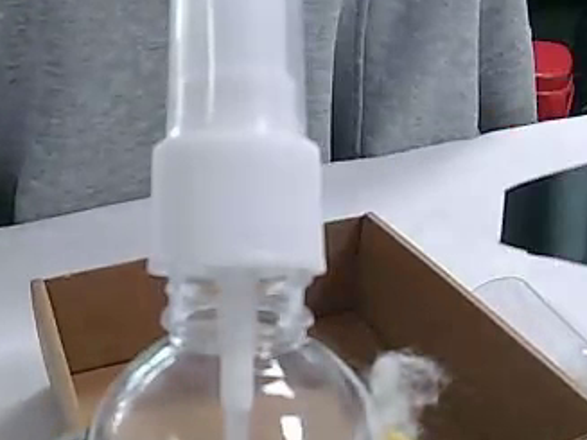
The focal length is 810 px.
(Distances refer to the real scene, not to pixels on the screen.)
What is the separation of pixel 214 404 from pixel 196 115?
3.3cm

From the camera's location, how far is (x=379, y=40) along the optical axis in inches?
20.68

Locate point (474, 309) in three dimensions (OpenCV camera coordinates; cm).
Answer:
(6.9, 3.5, 31.8)

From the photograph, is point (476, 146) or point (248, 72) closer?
point (248, 72)

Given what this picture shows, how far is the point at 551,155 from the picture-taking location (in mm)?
535

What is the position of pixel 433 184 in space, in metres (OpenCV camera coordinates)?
(0.085, -0.021, 0.512)

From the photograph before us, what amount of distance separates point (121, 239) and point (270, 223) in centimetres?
36.0

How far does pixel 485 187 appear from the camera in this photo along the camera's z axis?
19.79 inches

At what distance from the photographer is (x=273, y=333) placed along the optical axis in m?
0.097

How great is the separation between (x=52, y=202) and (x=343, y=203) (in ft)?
0.581

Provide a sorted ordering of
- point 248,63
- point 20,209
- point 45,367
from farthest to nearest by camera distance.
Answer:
1. point 20,209
2. point 45,367
3. point 248,63

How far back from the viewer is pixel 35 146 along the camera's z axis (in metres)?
0.465

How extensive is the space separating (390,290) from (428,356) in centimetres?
3.6

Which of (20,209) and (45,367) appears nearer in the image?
(45,367)

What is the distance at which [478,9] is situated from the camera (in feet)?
1.711

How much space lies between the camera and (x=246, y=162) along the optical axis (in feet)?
0.292

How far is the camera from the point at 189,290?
9.4 centimetres

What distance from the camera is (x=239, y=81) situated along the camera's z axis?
3.52 inches

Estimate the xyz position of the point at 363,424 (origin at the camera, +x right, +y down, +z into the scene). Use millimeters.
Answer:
(9, 26, 103)

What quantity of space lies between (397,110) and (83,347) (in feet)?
0.912

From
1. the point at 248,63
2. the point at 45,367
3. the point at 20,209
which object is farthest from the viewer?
the point at 20,209
